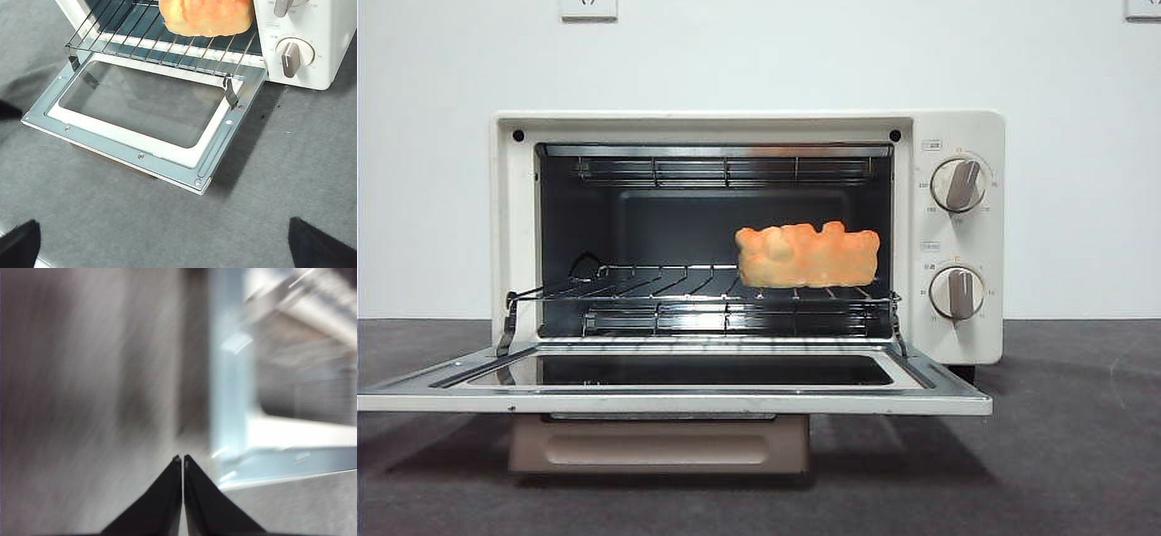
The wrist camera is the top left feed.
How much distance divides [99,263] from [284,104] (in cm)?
27.2

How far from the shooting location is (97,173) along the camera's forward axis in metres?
0.45

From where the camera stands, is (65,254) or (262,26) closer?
(262,26)

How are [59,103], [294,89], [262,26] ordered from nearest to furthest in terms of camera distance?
1. [262,26]
2. [294,89]
3. [59,103]

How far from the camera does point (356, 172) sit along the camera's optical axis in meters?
0.35

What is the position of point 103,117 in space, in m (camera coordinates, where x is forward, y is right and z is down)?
(0.503, -0.105, -0.023)

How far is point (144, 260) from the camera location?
1.205 feet

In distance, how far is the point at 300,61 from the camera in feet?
1.18

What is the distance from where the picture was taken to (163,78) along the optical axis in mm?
512

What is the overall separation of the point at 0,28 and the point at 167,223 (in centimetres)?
58.2

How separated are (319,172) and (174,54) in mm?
233

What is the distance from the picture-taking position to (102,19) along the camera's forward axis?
53.9 cm

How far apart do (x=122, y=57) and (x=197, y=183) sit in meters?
0.25

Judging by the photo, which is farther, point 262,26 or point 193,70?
point 193,70

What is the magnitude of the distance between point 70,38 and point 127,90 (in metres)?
0.20

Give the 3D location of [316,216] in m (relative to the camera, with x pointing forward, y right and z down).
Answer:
(0.342, 0.129, 0.077)

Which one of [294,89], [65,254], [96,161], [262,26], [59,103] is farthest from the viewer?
[59,103]

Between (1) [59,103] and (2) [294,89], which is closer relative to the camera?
(2) [294,89]

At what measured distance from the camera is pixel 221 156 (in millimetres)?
359

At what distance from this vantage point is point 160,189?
411mm

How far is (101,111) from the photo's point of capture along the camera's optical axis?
0.51 meters

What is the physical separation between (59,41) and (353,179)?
520 mm

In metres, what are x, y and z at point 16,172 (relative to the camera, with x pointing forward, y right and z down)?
(0.493, -0.225, 0.053)
